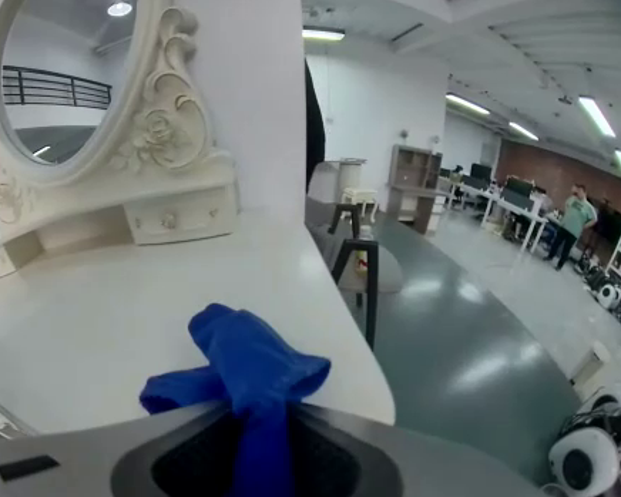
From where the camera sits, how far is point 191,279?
0.219 metres

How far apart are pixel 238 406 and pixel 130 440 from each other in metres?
0.046

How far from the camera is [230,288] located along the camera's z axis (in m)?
0.210

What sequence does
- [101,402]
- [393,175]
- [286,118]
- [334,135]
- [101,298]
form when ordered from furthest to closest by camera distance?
1. [393,175]
2. [334,135]
3. [286,118]
4. [101,298]
5. [101,402]

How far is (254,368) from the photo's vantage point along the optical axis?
0.086 m

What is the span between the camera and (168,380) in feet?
0.283

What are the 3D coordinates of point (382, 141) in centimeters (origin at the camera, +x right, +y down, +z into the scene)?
(110.1, -161.4, 322.4)

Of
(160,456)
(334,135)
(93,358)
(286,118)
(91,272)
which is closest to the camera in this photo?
(160,456)

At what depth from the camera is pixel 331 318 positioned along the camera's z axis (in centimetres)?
18.3

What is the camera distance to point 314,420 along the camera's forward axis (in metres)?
0.069

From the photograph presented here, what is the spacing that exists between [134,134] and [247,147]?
0.722ft

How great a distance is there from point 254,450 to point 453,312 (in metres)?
1.904

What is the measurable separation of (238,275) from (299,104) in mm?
372

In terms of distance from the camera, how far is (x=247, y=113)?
388mm

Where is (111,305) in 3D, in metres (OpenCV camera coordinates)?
(-0.215, 0.053, 0.167)

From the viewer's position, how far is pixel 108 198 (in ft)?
0.816

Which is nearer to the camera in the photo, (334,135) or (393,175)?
(334,135)

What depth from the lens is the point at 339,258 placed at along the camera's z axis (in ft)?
2.419

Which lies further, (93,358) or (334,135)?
(334,135)

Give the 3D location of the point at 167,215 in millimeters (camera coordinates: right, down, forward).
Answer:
(-210, -58, 281)

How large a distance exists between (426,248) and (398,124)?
6.412 ft

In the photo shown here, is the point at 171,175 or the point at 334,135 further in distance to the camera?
the point at 334,135

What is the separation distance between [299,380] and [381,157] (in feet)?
12.141
